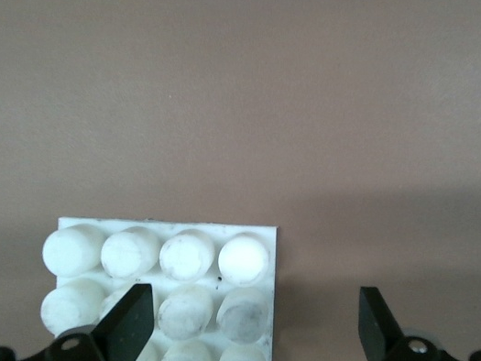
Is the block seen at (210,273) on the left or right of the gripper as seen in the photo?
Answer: Left
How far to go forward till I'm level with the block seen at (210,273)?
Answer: 4.1 centimeters
